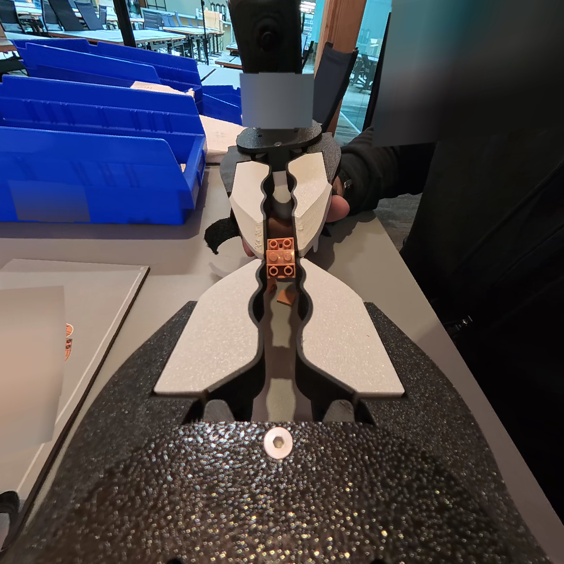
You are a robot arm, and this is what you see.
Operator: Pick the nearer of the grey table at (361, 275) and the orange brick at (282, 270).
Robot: the orange brick
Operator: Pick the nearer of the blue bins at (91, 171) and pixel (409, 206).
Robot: the blue bins at (91, 171)
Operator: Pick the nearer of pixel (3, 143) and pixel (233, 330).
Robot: pixel (233, 330)
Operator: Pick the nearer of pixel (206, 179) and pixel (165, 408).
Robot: pixel (165, 408)
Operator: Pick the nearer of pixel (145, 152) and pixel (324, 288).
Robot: pixel (324, 288)
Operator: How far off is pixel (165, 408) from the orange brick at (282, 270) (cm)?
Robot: 9.1 cm
